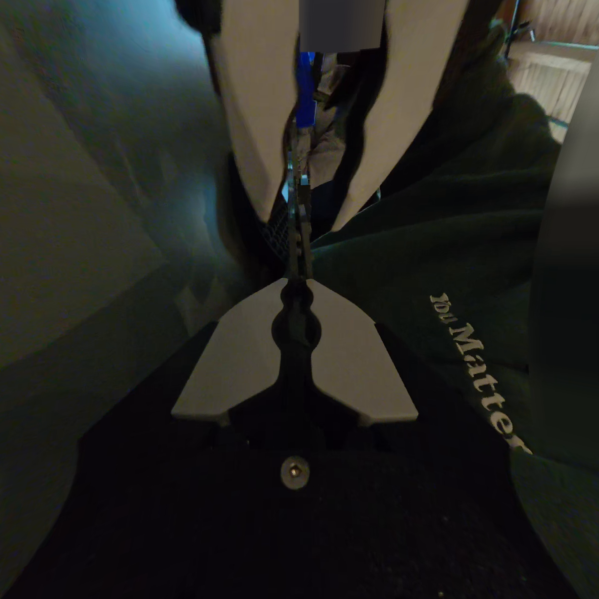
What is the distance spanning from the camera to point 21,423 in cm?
8.1

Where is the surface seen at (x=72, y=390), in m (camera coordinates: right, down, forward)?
(-0.087, 0.035, 0.097)

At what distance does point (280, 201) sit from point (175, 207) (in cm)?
18.8

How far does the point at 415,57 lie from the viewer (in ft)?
0.271

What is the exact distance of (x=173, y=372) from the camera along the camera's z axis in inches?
2.91

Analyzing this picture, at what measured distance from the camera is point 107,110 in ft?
0.420

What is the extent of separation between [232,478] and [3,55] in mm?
159

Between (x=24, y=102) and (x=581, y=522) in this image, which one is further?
(x=581, y=522)

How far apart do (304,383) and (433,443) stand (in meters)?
0.035

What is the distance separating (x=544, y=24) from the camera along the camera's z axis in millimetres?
2885

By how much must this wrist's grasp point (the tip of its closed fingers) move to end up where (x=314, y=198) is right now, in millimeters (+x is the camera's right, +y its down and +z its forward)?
(24, -146, 244)

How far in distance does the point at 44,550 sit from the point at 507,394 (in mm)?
209

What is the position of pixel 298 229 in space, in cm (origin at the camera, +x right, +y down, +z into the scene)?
(-0.1, -3.6, 12.9)

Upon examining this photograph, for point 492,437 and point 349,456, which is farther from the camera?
point 492,437

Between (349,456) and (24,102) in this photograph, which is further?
(24,102)

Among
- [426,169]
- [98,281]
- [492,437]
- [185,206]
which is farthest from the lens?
[426,169]

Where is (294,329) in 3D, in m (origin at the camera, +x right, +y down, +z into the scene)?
(-0.004, 0.026, 0.212)

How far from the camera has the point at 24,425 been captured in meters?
0.082

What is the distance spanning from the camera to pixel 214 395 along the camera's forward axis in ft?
0.222

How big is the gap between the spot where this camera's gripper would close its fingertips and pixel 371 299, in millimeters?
103

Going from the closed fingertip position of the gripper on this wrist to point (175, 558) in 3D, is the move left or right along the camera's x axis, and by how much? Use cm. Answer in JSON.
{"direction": "left", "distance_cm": 1.8}

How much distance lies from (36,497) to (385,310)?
21.5 cm

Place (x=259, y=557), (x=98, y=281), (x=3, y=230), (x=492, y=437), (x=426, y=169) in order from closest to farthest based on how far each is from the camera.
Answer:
(x=259, y=557) → (x=3, y=230) → (x=98, y=281) → (x=492, y=437) → (x=426, y=169)

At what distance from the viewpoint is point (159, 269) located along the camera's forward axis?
0.147m

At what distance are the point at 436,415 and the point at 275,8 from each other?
0.118 meters

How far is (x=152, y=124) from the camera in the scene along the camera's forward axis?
158 mm

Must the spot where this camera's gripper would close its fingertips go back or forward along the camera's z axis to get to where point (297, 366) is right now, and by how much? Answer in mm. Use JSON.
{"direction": "forward", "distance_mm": 50}
